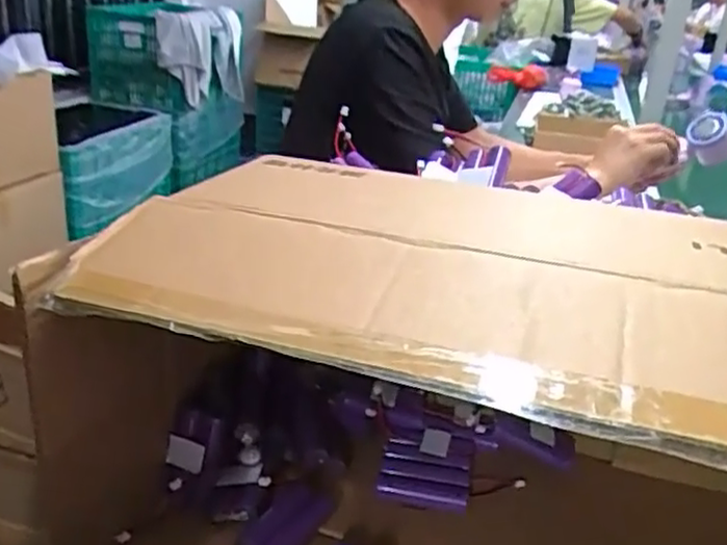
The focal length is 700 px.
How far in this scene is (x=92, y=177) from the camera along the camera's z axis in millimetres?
2349

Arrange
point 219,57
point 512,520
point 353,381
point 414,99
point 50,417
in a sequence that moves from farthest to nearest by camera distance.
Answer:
point 219,57 > point 414,99 > point 353,381 > point 512,520 > point 50,417

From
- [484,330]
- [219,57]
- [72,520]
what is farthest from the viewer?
[219,57]

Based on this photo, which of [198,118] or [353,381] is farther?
[198,118]

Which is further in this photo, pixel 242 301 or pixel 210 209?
pixel 210 209

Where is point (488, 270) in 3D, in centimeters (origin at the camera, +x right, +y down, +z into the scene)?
(6.3, -0.1, 35.6)

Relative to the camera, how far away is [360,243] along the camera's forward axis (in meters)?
0.376

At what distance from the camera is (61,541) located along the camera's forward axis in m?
0.427

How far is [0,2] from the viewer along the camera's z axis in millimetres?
2343

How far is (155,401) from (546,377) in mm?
264

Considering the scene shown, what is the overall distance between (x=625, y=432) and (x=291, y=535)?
27.0 centimetres

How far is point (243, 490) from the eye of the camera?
479 millimetres

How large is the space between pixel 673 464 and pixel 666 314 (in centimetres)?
27.7

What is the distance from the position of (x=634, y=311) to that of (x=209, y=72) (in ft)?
8.200

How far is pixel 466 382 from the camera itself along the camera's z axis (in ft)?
0.948

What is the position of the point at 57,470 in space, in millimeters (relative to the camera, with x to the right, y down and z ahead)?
(-176, 114, 404)

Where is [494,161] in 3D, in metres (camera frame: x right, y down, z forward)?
(0.108, -0.091, 0.577)

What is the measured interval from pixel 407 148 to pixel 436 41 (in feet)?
0.908

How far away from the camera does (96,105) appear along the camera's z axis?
271.5 centimetres

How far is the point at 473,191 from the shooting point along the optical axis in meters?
0.513

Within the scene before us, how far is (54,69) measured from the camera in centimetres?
202.3

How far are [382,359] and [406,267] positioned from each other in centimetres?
7.4

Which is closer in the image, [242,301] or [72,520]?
[242,301]
